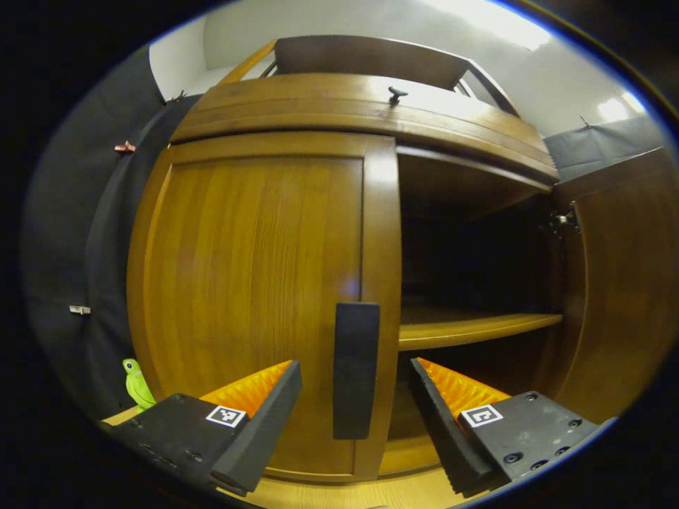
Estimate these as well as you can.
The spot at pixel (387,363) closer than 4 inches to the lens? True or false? false
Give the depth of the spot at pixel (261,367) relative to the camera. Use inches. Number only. 6.8
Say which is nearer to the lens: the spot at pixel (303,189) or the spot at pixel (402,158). spot at pixel (303,189)
